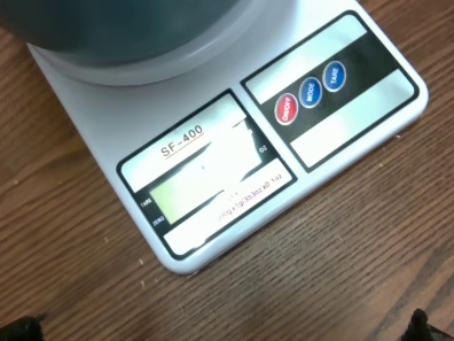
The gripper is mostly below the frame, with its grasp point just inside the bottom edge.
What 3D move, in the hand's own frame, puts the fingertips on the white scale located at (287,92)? 0.029 metres right, 0.043 metres up, 0.115 metres forward
